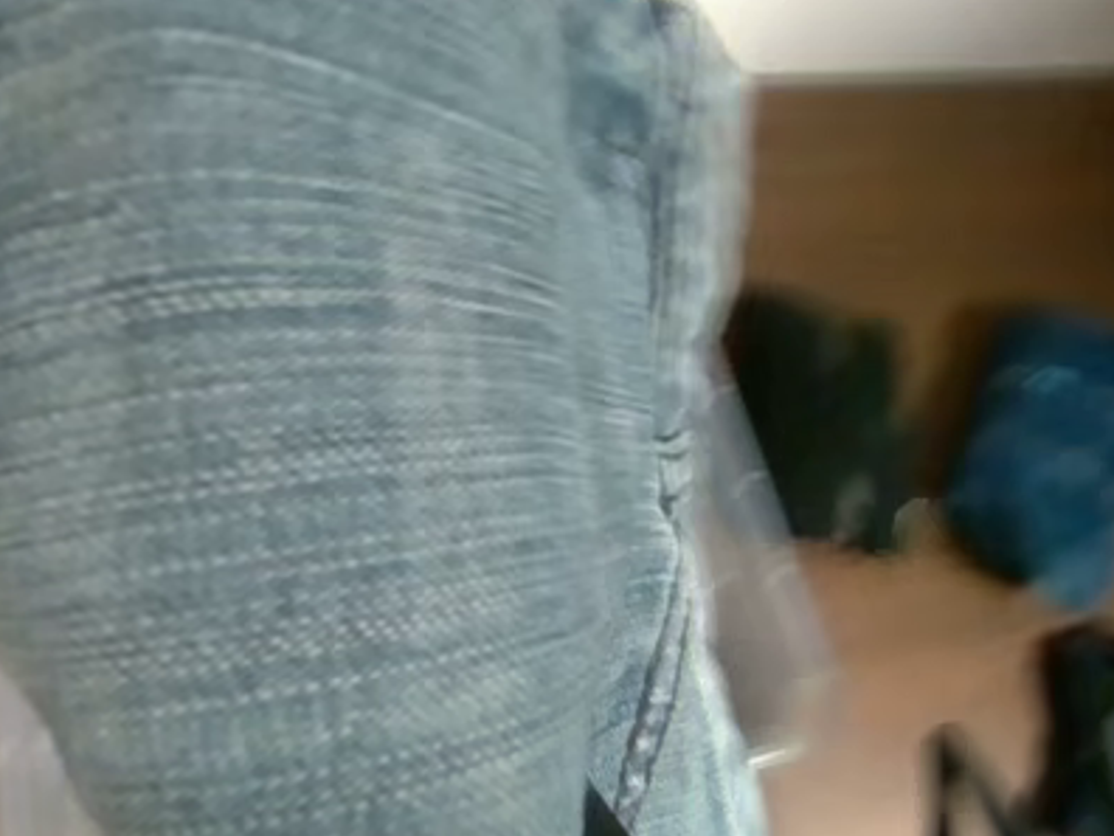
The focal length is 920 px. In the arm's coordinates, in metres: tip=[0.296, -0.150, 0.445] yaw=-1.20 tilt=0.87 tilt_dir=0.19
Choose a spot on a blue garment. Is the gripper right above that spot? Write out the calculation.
Blue garment: pixel (209, 249)
Going straight down, the gripper lands at: (418, 790)
Error right in the image ≈ -0.024 m
Error up in the image ≈ 0.034 m
Image right, in the arm's axes = (cos(yaw), sin(yaw)) = (cos(-1.20), sin(-1.20)) = (0.362, -0.932)
Image up, in the arm's axes = (-sin(yaw), cos(yaw)) = (0.932, 0.362)
Move = error right × image right + error up × image up = -0.024 × (0.362, -0.932) + 0.034 × (0.932, 0.362) = (0.023, 0.035) m
Target = tip + move = (0.296, -0.150) + (0.023, 0.035) = (0.319, -0.115) m
Distance to move = √(0.023² + 0.035²) = 0.042 m
Lined up (within 0.02 m)? 0.042 ≥ 0.02, so no
